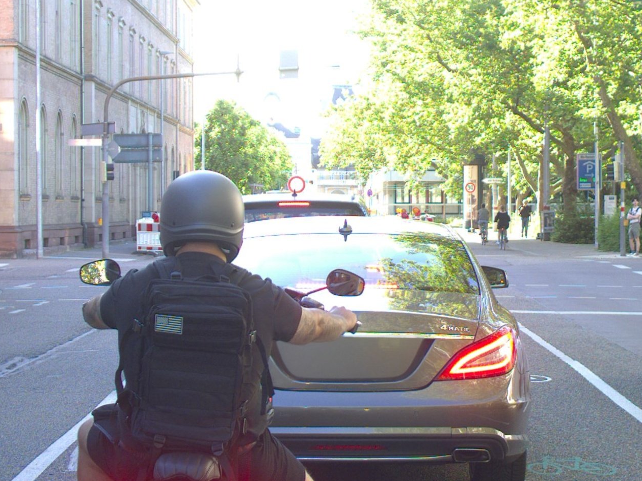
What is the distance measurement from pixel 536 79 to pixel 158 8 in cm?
1695

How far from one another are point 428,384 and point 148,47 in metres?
66.3

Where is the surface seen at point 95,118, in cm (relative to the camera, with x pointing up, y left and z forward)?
(421, 779, 6058)

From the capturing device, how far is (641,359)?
1736 cm

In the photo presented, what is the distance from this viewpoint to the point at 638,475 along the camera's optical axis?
32.3ft

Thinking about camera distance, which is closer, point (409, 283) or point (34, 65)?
point (409, 283)

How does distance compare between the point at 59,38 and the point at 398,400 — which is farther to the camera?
the point at 59,38

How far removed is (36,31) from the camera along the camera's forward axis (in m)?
50.8

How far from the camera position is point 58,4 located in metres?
54.0

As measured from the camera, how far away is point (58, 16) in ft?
177

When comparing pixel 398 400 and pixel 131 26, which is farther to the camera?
pixel 131 26

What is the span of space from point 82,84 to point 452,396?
5067 cm

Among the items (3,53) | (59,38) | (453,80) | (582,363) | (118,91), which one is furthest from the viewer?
(453,80)

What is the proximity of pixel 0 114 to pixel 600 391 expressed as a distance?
120 feet

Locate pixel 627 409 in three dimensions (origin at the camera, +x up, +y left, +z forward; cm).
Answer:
(-126, -230, 1307)

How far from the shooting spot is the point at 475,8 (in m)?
70.1

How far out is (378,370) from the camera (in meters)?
8.11

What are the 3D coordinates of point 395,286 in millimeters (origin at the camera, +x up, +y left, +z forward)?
(-226, -367, 8598)

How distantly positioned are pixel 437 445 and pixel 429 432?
0.13m

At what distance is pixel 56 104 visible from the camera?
49.0 m

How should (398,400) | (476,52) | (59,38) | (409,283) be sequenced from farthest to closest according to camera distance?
(476,52) → (59,38) → (409,283) → (398,400)

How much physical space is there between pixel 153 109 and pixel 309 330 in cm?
6937

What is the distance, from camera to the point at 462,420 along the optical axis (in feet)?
26.3
